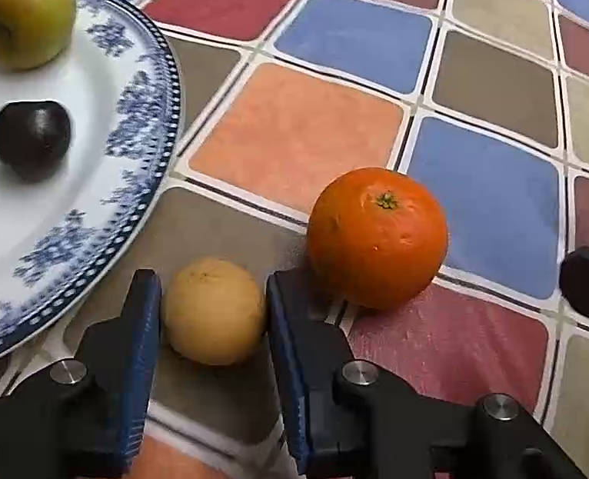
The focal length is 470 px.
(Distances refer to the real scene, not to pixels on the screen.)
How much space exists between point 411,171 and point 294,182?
1.76 inches

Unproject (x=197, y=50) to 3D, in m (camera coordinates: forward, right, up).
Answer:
(0.195, -0.042, 0.084)

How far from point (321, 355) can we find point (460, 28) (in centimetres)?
20.8

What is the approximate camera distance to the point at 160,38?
0.177 m

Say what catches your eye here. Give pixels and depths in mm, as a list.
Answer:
- worktop (488, 74): 209 mm
- orange (377, 237): 121 mm
- plate (134, 74): 169 mm
- small round yellow-brown fruit (215, 310): 111 mm
- checkered tablecloth (480, 181): 173 mm

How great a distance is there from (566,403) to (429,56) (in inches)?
6.42

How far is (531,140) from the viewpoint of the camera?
7.40 inches

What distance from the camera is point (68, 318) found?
0.129 metres

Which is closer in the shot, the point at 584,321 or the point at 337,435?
the point at 337,435

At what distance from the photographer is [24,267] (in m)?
0.125

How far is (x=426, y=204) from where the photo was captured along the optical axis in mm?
128

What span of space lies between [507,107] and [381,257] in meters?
0.125

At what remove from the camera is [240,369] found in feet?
0.425

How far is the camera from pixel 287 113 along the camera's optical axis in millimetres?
180

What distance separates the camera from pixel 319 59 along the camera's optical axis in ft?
0.652

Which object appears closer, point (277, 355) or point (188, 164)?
point (277, 355)

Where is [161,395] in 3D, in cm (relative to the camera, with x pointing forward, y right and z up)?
(12.3, -3.5, -4.4)

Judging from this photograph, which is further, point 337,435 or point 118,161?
point 118,161
